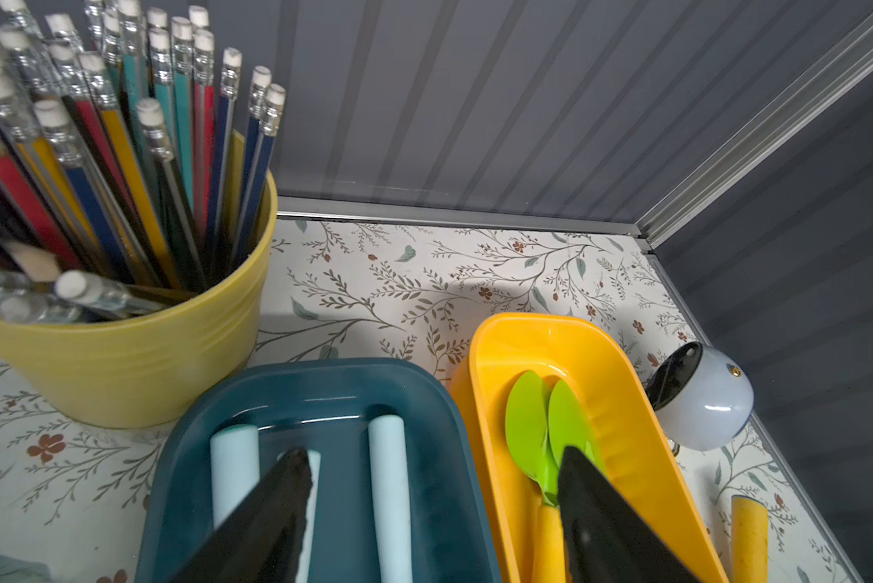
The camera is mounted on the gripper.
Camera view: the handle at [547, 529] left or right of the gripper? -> right
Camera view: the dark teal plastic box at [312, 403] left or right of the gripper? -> left
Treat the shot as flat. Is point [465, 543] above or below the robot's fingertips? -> below
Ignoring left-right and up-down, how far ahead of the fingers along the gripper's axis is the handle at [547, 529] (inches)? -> roughly 3.6 inches
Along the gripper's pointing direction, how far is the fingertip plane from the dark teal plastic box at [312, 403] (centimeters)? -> roughly 12.9 centimeters
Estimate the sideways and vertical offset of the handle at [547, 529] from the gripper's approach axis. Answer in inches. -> 3.2 inches right, 7.6 inches down
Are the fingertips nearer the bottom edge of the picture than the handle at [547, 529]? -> no
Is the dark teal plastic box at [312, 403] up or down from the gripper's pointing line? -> down
